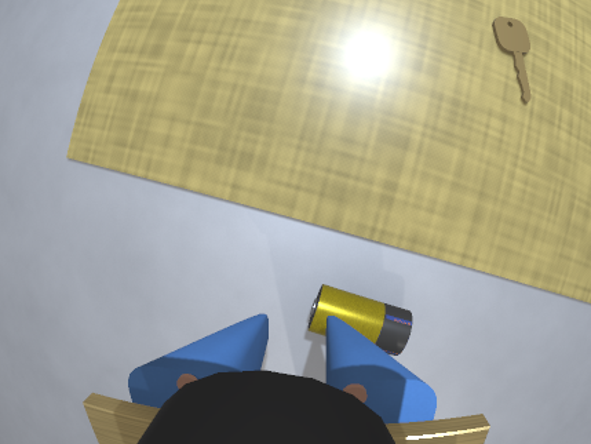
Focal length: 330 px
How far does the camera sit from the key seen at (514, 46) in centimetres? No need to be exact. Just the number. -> 16
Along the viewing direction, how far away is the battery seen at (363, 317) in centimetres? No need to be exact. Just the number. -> 16
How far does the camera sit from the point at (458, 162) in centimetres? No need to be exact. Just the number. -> 17
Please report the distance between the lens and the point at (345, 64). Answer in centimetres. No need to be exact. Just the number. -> 17
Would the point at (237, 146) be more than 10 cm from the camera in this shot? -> yes
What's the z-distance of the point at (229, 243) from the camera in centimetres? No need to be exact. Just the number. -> 19
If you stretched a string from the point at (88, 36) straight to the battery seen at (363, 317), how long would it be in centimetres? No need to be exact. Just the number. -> 26
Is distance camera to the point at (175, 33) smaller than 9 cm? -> no
